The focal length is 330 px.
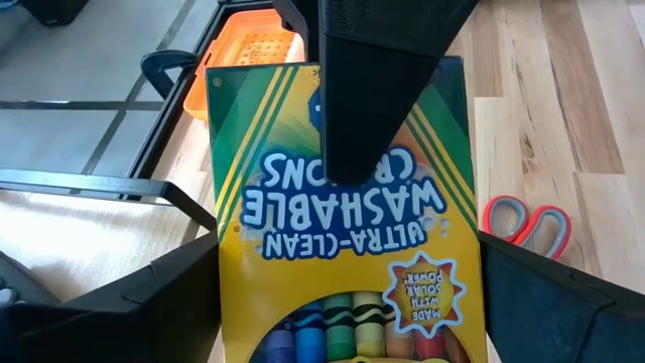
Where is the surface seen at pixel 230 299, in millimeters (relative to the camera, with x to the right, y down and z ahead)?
(-25, 30, 85)

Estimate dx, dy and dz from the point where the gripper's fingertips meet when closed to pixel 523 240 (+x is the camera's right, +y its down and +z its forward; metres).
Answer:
(0.170, 0.031, 0.184)

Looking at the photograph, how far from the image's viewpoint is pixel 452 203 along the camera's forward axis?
0.285 feet

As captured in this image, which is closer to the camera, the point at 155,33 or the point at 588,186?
the point at 588,186

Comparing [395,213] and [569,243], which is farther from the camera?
[569,243]

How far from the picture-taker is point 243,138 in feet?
0.28

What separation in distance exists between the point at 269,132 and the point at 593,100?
0.42 metres

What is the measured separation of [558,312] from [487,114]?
36.2 centimetres

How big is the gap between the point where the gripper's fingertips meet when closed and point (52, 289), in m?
0.22

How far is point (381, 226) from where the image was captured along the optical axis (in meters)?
0.09

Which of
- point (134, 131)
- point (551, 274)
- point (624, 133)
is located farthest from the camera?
point (134, 131)

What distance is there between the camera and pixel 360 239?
86 millimetres

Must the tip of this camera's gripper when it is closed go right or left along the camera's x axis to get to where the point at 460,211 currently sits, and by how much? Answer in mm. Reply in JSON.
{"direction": "right", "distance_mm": 26}

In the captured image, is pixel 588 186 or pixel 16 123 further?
pixel 16 123

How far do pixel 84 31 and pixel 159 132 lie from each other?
10.035 ft

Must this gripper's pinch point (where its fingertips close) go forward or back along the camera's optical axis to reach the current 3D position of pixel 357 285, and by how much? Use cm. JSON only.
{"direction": "back", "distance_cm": 2.4}

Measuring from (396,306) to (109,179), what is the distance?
196mm

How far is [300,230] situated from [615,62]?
18.88 inches

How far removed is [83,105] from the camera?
2140 mm

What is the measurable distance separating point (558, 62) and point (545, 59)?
1.4 cm

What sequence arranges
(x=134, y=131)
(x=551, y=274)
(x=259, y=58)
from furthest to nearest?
1. (x=134, y=131)
2. (x=259, y=58)
3. (x=551, y=274)

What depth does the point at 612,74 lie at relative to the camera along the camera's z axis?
1.217ft

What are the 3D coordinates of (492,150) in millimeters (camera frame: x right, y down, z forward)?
(184, -37, 356)

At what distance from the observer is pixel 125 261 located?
0.683ft

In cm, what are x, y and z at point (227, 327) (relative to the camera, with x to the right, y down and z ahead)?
(-2.5, 3.7, 8.5)

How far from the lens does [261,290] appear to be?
0.277ft

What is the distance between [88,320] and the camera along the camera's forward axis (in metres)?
0.04
